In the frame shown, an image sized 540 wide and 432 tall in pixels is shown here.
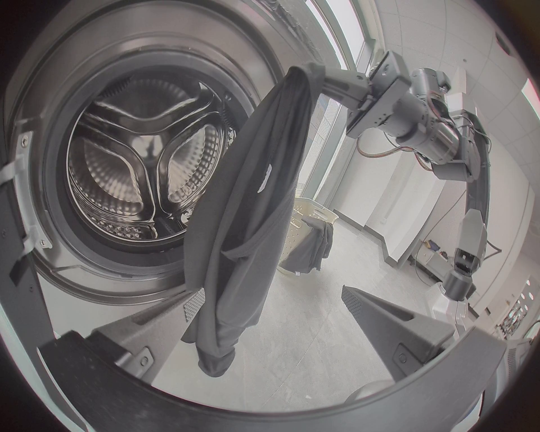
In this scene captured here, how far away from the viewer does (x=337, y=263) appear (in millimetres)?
1054

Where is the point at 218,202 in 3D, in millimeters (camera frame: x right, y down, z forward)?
(-52, -13, 141)

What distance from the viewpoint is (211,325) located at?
194 millimetres

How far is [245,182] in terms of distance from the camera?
0.438ft

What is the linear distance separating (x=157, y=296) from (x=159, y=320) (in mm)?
262

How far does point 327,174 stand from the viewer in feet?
6.511

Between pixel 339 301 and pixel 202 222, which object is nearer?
pixel 202 222

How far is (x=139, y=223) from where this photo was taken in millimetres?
385

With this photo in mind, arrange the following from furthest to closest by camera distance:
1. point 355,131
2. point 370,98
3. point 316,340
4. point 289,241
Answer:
1. point 289,241
2. point 316,340
3. point 355,131
4. point 370,98

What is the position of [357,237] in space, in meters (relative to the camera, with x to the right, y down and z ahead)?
(1.236, 0.299, 1.860)

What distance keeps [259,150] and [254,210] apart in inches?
2.24

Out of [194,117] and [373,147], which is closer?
[194,117]

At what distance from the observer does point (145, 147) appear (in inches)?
11.30

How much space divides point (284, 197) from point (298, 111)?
82mm

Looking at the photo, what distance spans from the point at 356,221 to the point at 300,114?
2.524 metres

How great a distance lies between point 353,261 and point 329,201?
1.168m

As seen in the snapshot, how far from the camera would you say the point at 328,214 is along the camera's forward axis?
0.911m

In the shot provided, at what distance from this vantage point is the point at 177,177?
0.422 metres

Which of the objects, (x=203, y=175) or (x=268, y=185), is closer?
(x=268, y=185)

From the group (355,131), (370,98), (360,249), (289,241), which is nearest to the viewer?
(370,98)

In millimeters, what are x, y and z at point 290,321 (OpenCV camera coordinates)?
(86, 434, 521)

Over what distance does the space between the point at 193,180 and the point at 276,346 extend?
25.80 inches

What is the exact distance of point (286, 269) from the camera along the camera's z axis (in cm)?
67.4
